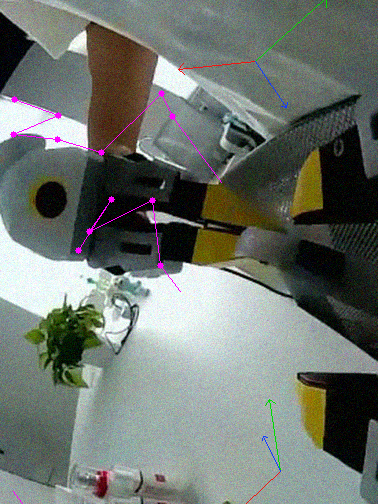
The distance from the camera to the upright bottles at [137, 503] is 25 cm.
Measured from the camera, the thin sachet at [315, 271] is 12 cm away.
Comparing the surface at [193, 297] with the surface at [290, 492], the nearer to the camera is the surface at [290, 492].
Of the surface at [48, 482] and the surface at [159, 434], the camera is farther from the surface at [48, 482].
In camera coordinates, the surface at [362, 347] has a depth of 23 cm.
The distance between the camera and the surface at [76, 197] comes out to 17 cm.
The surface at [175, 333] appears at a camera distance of 64 cm.
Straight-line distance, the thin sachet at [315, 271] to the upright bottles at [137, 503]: 34 cm.
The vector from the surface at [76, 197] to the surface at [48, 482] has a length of 378 cm.
